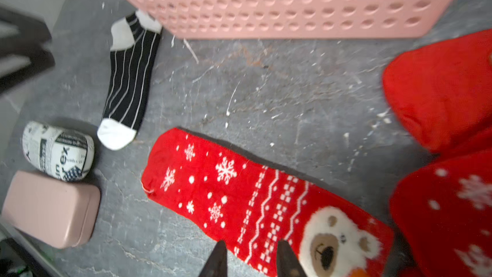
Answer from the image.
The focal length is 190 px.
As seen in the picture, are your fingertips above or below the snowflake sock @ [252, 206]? below
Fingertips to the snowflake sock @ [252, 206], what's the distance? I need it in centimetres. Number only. 7.5
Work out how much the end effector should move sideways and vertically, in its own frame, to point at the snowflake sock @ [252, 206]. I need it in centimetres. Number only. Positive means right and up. (-0.3, -3.8)
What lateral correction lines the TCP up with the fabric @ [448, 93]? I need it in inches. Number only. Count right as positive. 5.3
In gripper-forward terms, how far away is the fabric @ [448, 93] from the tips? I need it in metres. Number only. 0.074
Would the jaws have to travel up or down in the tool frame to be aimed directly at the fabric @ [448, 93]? up
